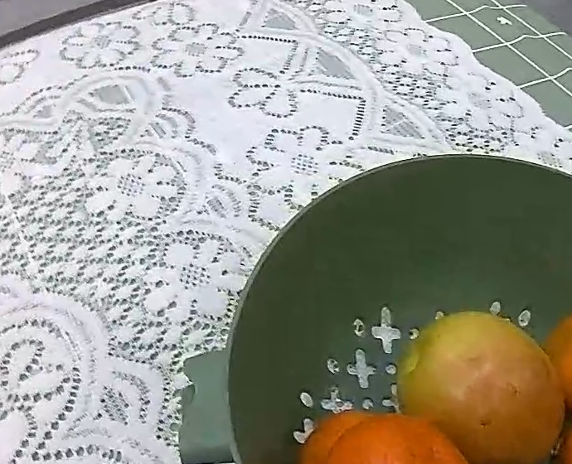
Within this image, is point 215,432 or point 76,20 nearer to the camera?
point 215,432

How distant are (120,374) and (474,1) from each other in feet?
1.41

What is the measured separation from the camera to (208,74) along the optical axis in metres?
0.40

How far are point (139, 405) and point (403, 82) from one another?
0.891ft

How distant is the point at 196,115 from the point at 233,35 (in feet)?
0.32

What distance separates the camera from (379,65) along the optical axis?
41.8cm

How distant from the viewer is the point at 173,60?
41.1cm

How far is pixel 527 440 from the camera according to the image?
0.20 meters

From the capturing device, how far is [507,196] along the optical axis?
0.24 m

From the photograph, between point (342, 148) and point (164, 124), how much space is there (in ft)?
0.35

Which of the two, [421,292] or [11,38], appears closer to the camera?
[421,292]

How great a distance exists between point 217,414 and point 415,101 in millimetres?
286

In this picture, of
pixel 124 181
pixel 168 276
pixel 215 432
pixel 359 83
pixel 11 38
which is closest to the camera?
pixel 215 432

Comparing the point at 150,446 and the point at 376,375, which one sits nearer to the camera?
the point at 150,446

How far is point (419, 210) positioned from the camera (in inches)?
9.53

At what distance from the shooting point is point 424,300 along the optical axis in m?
0.27

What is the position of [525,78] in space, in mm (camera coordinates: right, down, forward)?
(172, -120, 428)

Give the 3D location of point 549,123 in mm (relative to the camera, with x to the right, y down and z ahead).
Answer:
(175, -79, 391)

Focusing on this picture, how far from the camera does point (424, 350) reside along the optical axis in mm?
213

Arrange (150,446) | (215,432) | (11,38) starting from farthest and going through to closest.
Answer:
(11,38) → (150,446) → (215,432)

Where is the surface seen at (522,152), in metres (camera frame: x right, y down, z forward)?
(0.146, -0.053, 0.369)

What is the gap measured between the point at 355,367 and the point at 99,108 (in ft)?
0.76

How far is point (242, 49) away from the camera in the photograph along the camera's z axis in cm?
42.2
